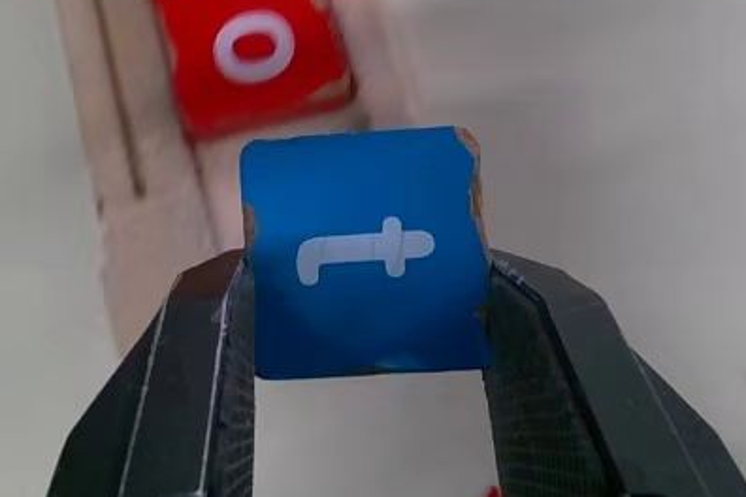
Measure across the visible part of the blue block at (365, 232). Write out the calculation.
Actual size ≈ 3.2 cm
Edge pixels: (358, 135), (376, 371)
Size in the image = √((376 − 358)² + (371 − 135)²) = 237 px
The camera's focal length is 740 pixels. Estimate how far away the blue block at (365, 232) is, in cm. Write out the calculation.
Distance from the camera = focal length × actual size / size in the image = 740 × 3.2 / 237 = 10.0 cm
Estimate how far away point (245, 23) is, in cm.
14.4
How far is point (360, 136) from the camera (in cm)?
10.2
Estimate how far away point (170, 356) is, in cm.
7.1
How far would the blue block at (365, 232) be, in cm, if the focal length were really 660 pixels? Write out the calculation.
Distance from the camera = focal length × actual size / size in the image = 660 × 3.2 / 237 = 8.9 cm
